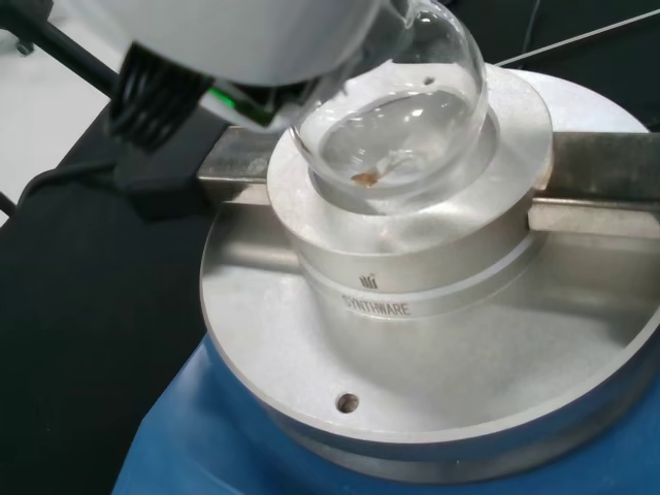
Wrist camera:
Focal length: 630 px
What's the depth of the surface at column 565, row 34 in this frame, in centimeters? Roughly 37.3 cm
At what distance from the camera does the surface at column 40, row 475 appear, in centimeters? Roughly 25.8 cm
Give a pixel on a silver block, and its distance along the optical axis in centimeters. column 413, row 290, 15.2 cm
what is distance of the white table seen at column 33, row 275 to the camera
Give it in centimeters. No white table in this image
